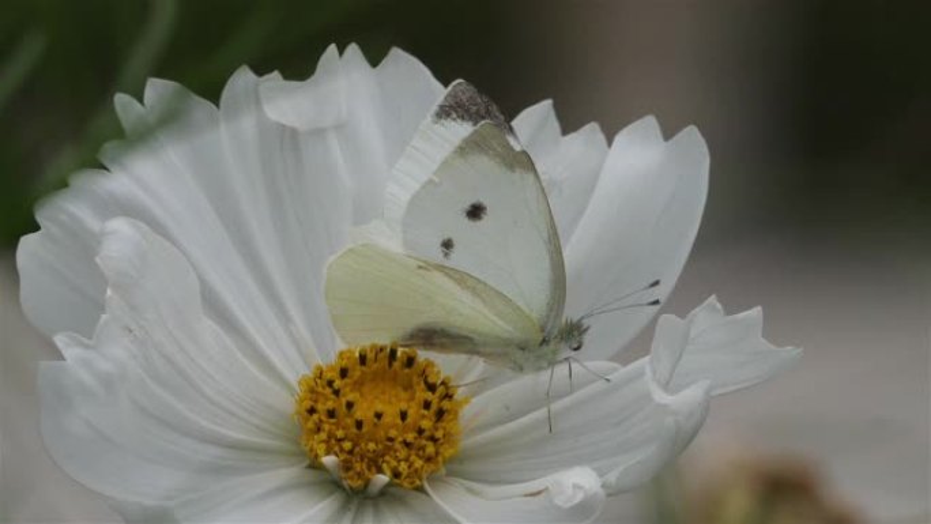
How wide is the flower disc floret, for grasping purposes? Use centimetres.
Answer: 1.6 cm
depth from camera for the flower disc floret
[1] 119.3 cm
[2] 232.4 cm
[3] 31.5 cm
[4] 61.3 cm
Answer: [3] 31.5 cm
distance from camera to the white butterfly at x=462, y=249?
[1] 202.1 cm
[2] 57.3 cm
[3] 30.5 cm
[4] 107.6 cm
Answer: [3] 30.5 cm
